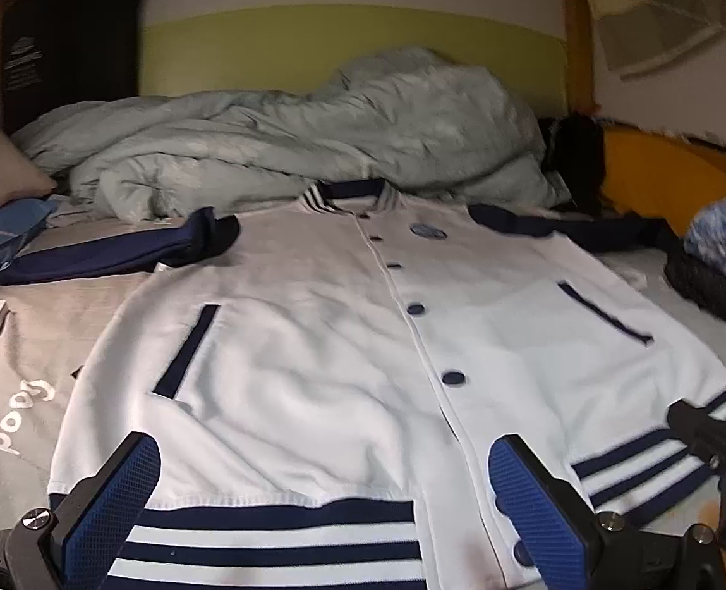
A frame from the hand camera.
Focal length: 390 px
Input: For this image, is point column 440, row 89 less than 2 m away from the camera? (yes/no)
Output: Yes.
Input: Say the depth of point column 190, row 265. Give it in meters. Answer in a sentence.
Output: From the viewpoint of this photo, point column 190, row 265 is 0.489 m away.
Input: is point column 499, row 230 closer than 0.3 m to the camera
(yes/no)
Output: No.
